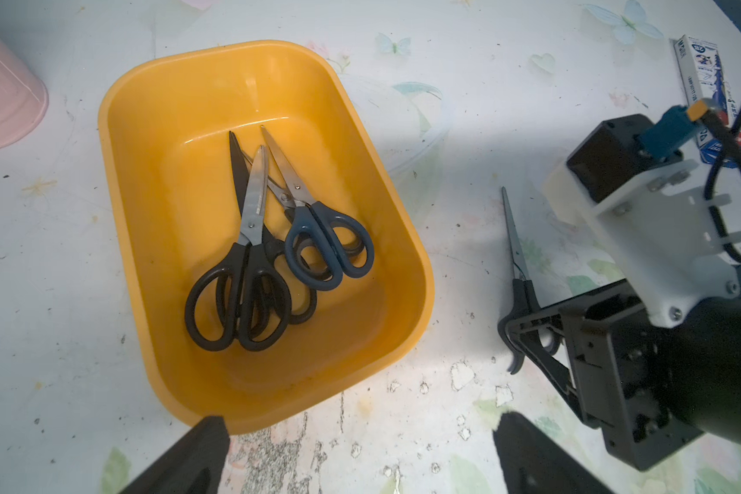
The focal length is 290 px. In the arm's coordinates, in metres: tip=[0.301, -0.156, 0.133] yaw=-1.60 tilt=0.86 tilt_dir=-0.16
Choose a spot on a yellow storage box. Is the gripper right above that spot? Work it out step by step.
Yellow storage box: at (134, 165)
Spot straight below the gripper: (343, 396)
Error right in the image: about -0.146 m
Error up in the image: about 0.137 m
Image right, in the arm's axes = (cos(yaw), sin(yaw)) = (cos(-1.60), sin(-1.60)) = (-0.029, -1.000)
Image up, in the arm's axes = (-sin(yaw), cos(yaw)) = (1.000, -0.029)
Move = error right * image right + error up * image up = -0.146 * (-0.029, -1.000) + 0.137 * (1.000, -0.029) = (0.141, 0.142) m
Target = tip + move = (0.301, -0.156) + (0.141, 0.142) = (0.442, -0.014) m
Distance to move = sqrt(0.141^2 + 0.142^2) = 0.200 m
Lined up (within 0.02 m)? 0.200 >= 0.02, so no
